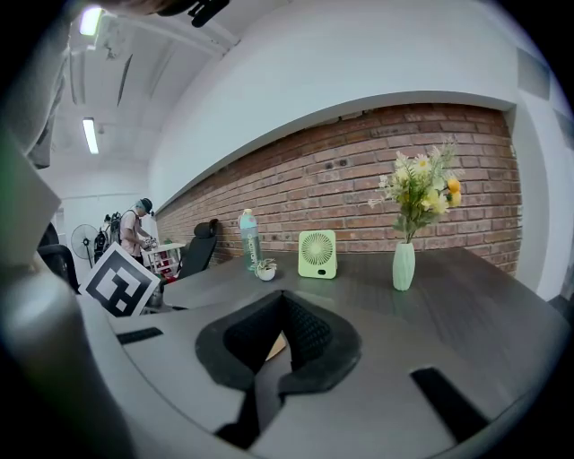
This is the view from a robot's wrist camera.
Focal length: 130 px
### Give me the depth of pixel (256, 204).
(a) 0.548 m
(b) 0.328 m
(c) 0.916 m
(c) 0.916 m

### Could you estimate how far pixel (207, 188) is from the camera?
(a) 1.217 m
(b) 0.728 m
(a) 1.217 m

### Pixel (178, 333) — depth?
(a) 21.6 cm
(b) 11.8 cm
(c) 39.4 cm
(a) 21.6 cm

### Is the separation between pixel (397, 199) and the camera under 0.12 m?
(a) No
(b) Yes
(a) No

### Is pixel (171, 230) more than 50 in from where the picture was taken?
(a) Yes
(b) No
(a) Yes

